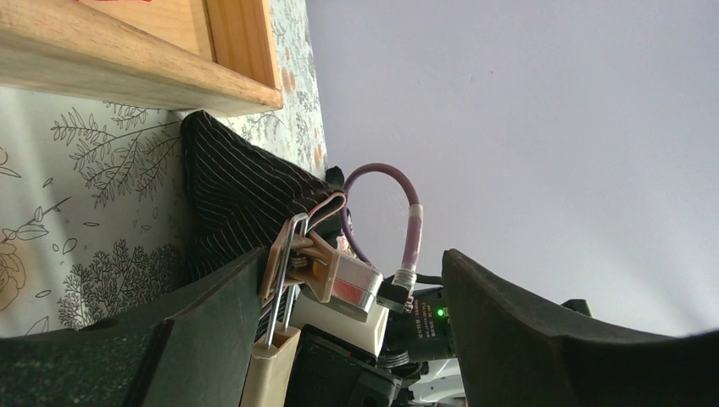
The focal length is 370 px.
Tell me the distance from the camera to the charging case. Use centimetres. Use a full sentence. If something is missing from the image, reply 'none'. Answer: none
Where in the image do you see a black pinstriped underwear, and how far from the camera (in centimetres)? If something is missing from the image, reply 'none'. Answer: (229, 203), 23.3 centimetres
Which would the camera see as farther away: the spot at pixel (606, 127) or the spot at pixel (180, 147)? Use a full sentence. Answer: Between the spot at pixel (606, 127) and the spot at pixel (180, 147), the more distant from the lens is the spot at pixel (606, 127).
